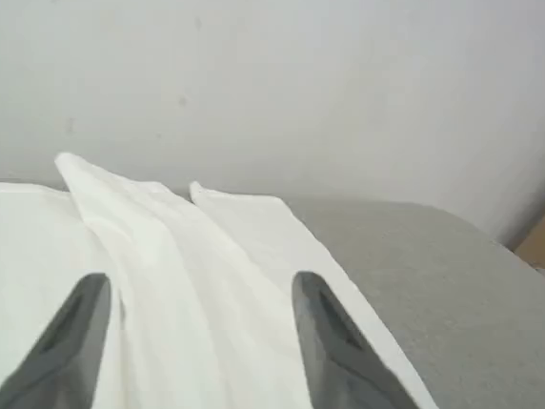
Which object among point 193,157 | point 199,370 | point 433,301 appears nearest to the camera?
point 199,370

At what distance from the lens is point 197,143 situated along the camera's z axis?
591 mm

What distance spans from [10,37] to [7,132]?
102 mm

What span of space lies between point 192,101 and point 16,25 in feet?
0.67

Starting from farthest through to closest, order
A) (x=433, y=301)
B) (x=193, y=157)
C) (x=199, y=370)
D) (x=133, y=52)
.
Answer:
1. (x=193, y=157)
2. (x=133, y=52)
3. (x=433, y=301)
4. (x=199, y=370)

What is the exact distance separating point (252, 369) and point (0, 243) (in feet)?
0.59

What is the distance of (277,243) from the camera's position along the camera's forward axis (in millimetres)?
390

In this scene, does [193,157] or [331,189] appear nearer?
[193,157]

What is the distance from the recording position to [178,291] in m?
0.29

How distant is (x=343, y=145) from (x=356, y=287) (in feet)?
1.21

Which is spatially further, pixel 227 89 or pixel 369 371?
pixel 227 89

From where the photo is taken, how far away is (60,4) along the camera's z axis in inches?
16.89

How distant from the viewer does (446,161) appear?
845mm

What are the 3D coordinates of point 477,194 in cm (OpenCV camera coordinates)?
(39.3, -1.7, 95.5)

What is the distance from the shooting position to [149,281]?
0.29 metres

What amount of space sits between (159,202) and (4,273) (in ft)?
0.48

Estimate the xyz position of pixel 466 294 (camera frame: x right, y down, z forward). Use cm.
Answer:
(16.7, 7.8, 42.5)

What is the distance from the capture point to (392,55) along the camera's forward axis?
0.65 meters

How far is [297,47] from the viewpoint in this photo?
578 millimetres

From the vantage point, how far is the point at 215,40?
524 millimetres

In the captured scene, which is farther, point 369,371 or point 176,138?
point 176,138

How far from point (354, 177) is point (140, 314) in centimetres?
54.5

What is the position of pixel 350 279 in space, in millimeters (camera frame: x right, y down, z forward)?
(60, 60, 380)
